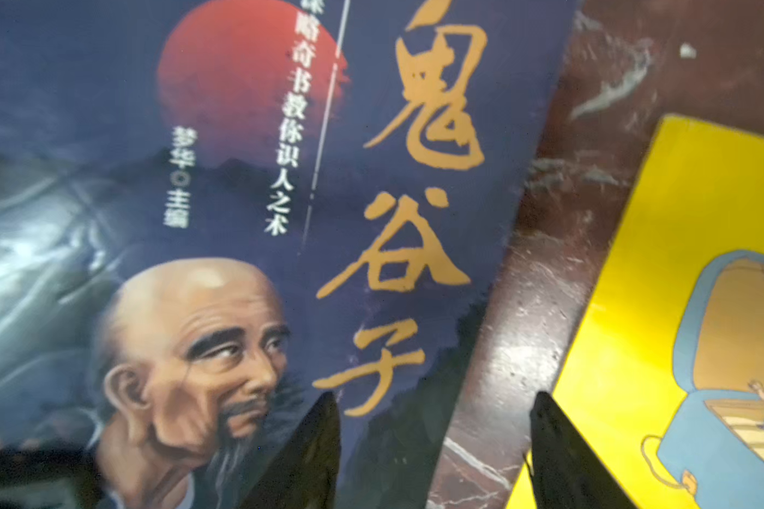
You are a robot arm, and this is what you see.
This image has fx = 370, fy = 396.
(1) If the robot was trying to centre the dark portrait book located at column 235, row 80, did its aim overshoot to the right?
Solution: yes
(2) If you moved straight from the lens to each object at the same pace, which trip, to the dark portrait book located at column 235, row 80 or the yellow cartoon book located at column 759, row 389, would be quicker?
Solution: the dark portrait book
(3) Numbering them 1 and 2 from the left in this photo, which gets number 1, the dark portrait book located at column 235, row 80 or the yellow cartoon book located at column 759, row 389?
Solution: the dark portrait book
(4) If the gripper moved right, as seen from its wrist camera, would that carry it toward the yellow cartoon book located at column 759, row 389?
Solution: yes
